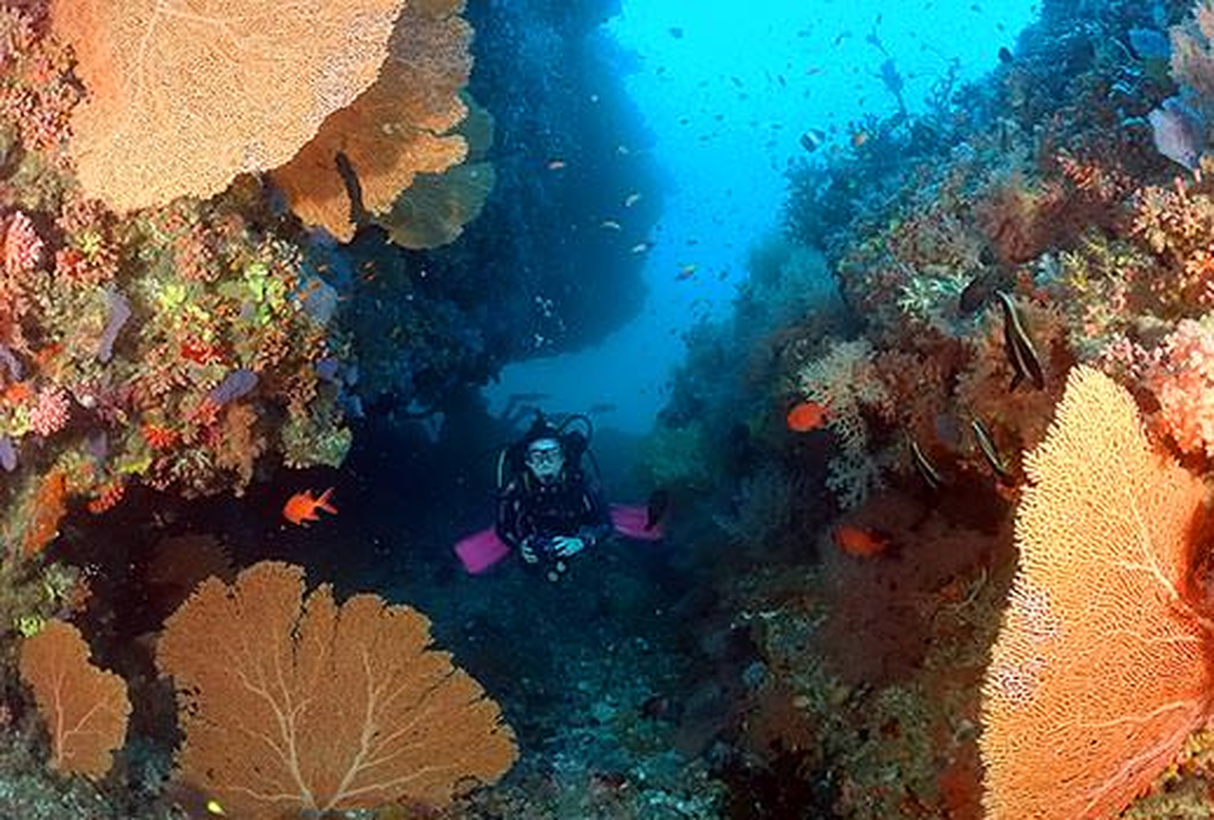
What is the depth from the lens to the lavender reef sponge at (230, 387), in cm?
464.1
